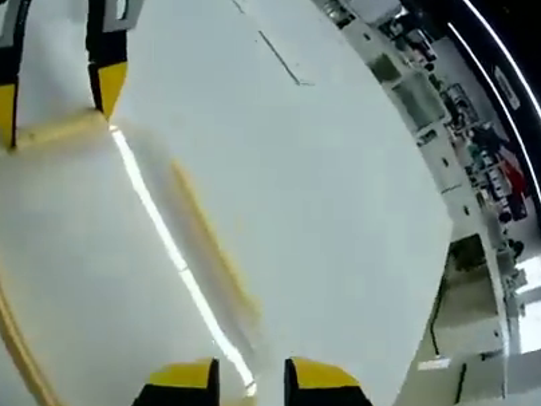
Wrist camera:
### What depth does the camera see the spot at x=71, y=269 at?
1. 124 mm 2. 285 mm 3. 188 mm
1

### What depth does the camera see the spot at x=331, y=7 at?
1. 1789 mm 2. 3576 mm 3. 2529 mm
3

### What depth does the camera see the spot at x=147, y=131 at?
1. 98 mm 2. 138 mm 3. 196 mm 4. 277 mm
3

### What depth does the camera see the spot at x=44, y=60 at?
1. 153 mm 2. 455 mm 3. 264 mm 4. 89 mm
1

